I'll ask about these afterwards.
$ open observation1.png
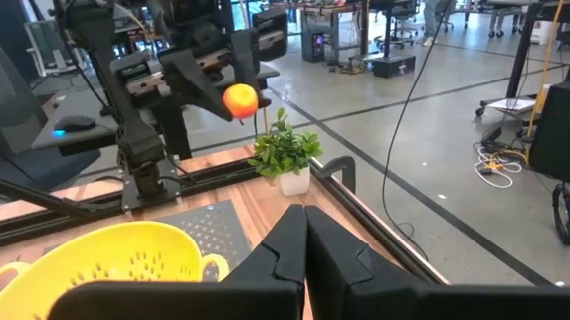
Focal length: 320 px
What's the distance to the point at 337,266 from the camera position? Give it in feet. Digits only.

0.2

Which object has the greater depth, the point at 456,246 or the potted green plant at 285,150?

point at 456,246

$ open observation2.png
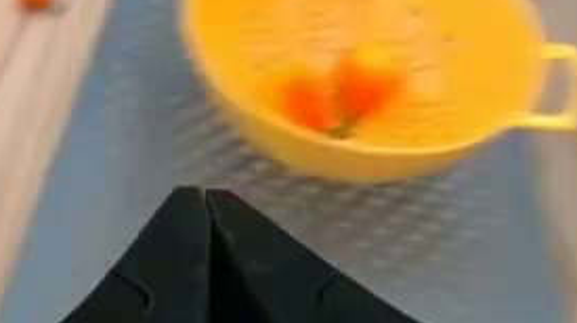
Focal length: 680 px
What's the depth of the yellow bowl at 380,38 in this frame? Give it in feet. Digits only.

1.2

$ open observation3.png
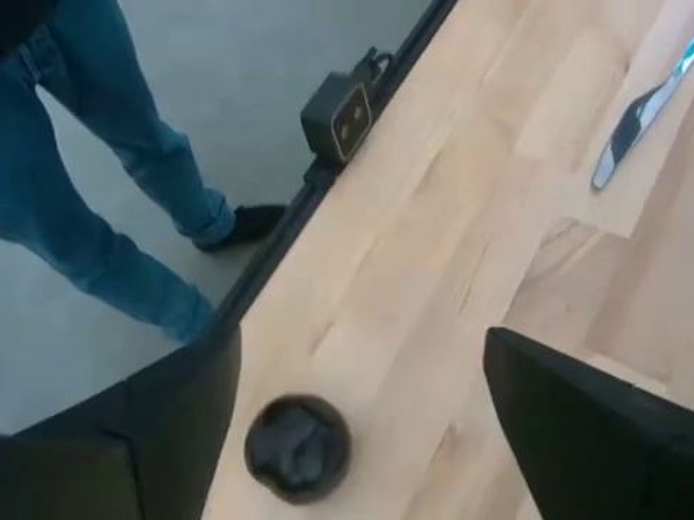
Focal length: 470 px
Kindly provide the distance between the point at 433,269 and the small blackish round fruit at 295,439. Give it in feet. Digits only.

0.5

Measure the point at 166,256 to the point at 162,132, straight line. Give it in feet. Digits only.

1.6

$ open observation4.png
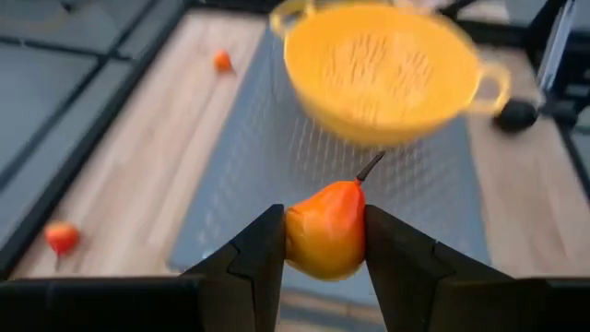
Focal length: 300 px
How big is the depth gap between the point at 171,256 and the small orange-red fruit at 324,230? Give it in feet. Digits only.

0.4

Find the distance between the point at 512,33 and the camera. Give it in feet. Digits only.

2.0

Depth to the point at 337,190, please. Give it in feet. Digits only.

0.3

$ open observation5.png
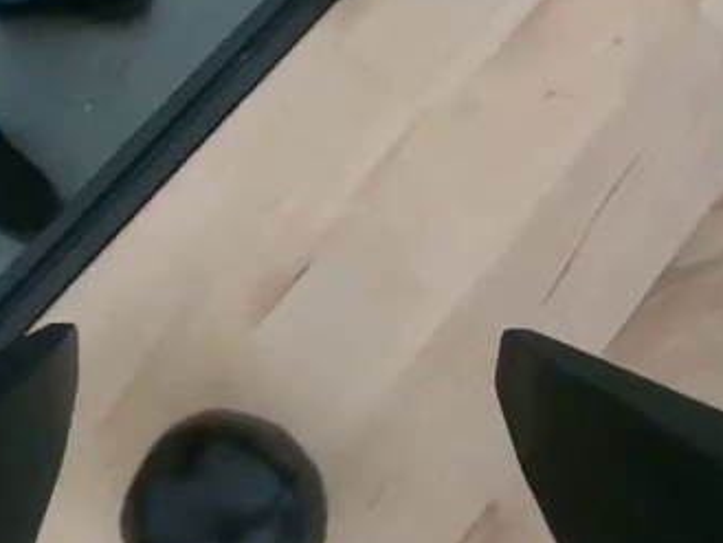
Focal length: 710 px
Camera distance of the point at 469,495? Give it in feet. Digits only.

0.8

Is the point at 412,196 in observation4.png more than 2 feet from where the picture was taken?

nope

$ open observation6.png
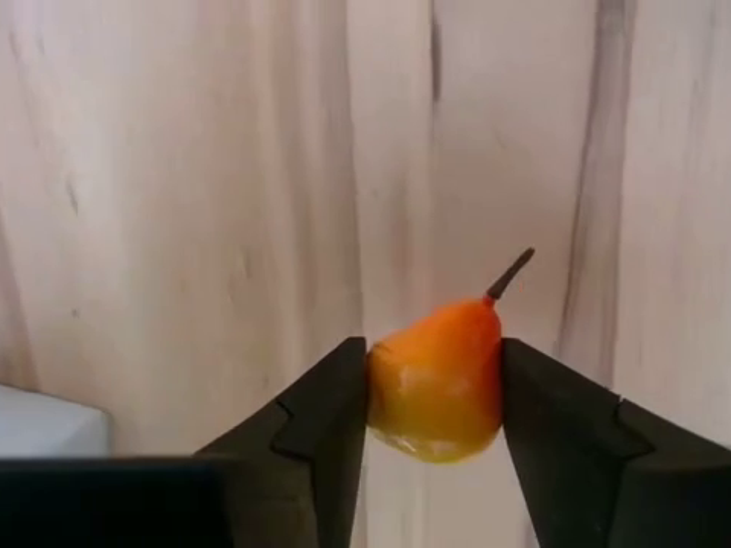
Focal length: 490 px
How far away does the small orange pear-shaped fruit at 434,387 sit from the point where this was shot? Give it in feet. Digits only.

0.3

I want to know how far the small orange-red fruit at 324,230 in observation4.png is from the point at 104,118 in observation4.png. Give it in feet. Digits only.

1.6

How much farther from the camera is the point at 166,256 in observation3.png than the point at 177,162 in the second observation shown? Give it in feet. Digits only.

3.3

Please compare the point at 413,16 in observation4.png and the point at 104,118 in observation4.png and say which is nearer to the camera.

point at 413,16 in observation4.png

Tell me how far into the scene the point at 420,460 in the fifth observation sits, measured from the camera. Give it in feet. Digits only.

0.8

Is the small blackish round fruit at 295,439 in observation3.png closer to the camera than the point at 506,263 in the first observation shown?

yep

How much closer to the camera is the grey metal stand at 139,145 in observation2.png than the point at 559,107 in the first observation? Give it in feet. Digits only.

5.2

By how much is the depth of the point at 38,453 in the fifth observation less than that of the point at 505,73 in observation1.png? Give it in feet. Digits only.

12.5

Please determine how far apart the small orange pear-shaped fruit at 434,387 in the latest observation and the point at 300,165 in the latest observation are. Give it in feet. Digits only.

0.2

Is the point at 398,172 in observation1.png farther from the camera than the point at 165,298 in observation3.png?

yep

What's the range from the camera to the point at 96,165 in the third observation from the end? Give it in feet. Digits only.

1.4

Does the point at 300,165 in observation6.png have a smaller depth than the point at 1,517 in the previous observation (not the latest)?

nope

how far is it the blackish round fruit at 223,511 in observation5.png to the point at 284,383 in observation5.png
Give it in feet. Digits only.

0.2

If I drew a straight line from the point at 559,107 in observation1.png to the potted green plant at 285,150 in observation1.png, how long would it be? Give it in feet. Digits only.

6.8

